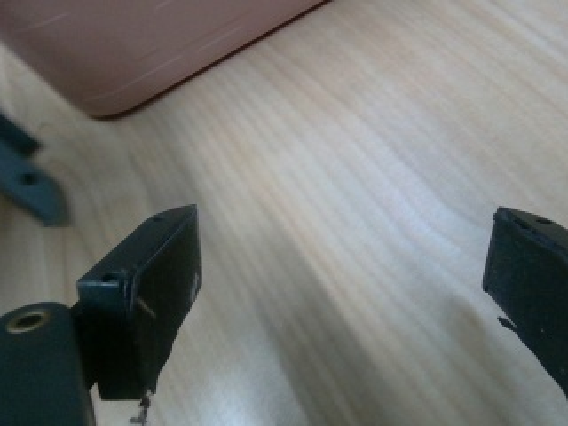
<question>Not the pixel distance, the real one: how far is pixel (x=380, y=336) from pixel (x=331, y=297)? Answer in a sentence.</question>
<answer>Pixel (x=331, y=297) lies at a distance from pixel (x=380, y=336) of about 20 mm.</answer>
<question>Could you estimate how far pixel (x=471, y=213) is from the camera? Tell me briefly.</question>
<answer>The distance from the camera to pixel (x=471, y=213) is 127 mm.</answer>
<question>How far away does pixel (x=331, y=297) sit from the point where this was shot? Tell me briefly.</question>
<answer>From the lens, pixel (x=331, y=297) is about 125 mm away.</answer>
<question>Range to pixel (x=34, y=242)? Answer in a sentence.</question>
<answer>From the look of it, pixel (x=34, y=242) is 167 mm from the camera.</answer>
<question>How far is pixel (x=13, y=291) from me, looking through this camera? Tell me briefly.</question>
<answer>Pixel (x=13, y=291) sits 157 mm from the camera.</answer>
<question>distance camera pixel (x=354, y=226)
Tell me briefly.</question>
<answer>Measured from the camera, pixel (x=354, y=226) is 136 mm away.</answer>
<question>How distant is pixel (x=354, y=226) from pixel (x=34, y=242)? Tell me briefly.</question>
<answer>The straight-line distance between pixel (x=34, y=242) and pixel (x=354, y=226) is 133 mm.</answer>
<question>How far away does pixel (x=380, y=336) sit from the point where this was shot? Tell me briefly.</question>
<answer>Pixel (x=380, y=336) appears at a camera distance of 116 mm.</answer>
